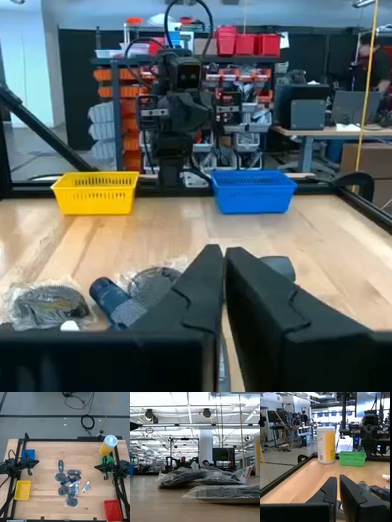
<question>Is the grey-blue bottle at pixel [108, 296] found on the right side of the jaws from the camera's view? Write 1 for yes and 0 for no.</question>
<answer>0</answer>
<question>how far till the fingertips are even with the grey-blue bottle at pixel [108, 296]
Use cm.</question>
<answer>22.3</answer>
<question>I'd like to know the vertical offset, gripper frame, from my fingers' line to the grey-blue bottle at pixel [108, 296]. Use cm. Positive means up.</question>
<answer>-17.3</answer>
